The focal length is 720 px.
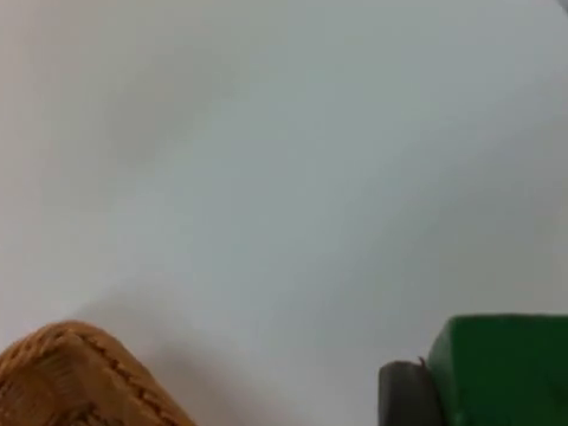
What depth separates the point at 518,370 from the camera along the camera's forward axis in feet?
0.30

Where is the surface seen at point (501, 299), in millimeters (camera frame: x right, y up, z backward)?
(125, -50, -414)

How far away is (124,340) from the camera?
1.377ft

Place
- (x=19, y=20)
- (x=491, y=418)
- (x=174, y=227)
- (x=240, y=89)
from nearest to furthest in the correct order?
(x=491, y=418) → (x=174, y=227) → (x=240, y=89) → (x=19, y=20)

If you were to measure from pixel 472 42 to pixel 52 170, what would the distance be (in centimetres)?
28.8

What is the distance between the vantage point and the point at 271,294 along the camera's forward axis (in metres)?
0.42

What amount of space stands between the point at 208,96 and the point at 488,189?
190mm

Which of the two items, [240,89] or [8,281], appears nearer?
[8,281]

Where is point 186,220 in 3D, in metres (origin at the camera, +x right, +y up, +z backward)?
(-0.060, -0.005, -0.446)

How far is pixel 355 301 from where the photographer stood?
419 millimetres

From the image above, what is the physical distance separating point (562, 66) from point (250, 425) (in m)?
0.30

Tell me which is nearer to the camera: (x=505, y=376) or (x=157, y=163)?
(x=505, y=376)

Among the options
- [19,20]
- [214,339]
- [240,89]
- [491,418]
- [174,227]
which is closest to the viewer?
[491,418]

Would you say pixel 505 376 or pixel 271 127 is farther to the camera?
pixel 271 127

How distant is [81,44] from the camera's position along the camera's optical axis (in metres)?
0.50

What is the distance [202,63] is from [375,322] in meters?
0.21

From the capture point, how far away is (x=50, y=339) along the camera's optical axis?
0.36 m

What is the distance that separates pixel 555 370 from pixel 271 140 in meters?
0.38

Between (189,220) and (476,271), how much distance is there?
17.5 centimetres

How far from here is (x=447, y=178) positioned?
44.6cm

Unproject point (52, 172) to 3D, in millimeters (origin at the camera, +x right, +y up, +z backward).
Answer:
(-146, 26, -464)

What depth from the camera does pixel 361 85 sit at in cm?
47.5

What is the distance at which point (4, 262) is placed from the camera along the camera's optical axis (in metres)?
0.44
